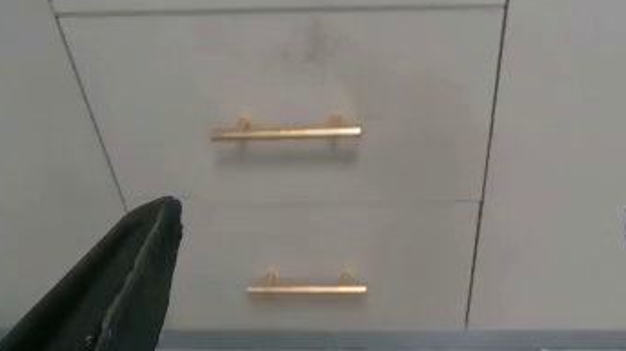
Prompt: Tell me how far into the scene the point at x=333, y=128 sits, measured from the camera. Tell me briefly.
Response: Approximately 64.2 centimeters.

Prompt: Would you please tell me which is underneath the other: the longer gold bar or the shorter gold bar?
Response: The shorter gold bar is underneath the longer gold bar.

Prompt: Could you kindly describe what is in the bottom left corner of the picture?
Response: It is a dark, tapered object with a rounded tip, which looks like a gripper finger.

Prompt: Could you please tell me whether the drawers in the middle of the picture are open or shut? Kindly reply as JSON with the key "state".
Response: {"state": "shut"}

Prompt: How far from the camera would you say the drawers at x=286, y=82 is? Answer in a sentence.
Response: It's roughly 62.8 centimeters from the lens.

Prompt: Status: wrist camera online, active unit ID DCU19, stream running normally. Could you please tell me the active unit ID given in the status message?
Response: The active unit ID is DCU19.

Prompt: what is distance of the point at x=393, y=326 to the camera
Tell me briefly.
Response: Roughly 87.2 centimeters.

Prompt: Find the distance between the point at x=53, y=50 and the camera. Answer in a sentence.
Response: Its depth is about 61.7 centimeters.

